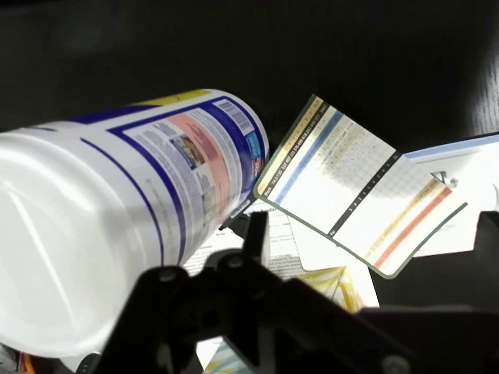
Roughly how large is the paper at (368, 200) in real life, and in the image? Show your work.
True size ≈ 15.5 cm
Endpoints: (282, 143), (428, 239)
Size in the image = √((428 - 282)² + (239 - 143)²) = 175 px
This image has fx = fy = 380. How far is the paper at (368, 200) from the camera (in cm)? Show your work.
Distance from the camera = focal length × true size / size in the image = 380 × 15.5 / 175 = 33.7 cm
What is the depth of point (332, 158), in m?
0.33
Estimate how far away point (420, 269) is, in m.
0.36
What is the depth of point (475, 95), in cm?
29.7
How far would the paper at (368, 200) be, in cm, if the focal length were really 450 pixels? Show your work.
Distance from the camera = focal length × true size / size in the image = 450 × 15.5 / 175 = 39.9 cm
